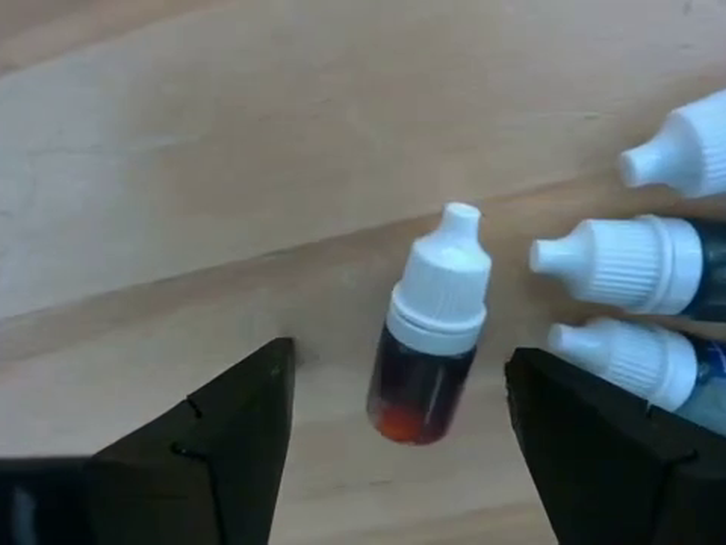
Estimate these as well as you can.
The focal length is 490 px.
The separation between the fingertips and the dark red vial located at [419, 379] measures 16 mm.
